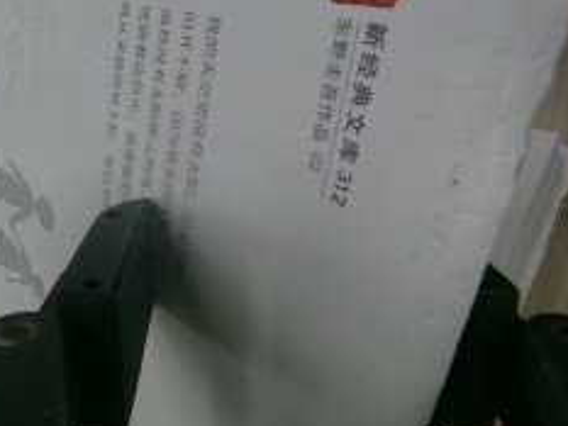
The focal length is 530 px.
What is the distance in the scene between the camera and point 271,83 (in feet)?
0.28

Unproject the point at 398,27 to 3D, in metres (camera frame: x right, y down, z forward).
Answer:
(0.015, -0.025, 0.074)

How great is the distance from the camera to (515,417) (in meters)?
0.07

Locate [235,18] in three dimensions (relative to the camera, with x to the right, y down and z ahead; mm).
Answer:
(-8, -32, 87)

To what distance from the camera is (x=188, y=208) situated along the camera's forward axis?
9.7 centimetres

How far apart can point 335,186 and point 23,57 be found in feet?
0.34

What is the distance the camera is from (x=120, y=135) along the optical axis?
109 mm

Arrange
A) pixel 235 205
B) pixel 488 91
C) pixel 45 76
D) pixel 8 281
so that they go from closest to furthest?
pixel 488 91 < pixel 235 205 < pixel 45 76 < pixel 8 281

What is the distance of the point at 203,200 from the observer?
0.10 m

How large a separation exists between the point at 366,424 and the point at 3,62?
13.4 cm

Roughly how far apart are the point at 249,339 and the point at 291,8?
0.06m

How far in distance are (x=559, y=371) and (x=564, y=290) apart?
0.13 metres

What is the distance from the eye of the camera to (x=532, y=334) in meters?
0.07

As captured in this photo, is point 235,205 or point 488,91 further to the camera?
point 235,205

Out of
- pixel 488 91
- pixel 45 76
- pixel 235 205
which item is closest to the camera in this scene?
pixel 488 91

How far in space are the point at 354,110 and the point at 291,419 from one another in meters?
0.05

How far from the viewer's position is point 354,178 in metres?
0.08

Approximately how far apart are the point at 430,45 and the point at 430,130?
11mm

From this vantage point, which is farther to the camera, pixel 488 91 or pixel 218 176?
pixel 218 176

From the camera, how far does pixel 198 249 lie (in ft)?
0.32

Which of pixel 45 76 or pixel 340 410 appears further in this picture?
pixel 45 76

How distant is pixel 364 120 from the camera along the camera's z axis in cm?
7.8

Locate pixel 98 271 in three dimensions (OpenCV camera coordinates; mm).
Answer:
(-28, 9, 75)
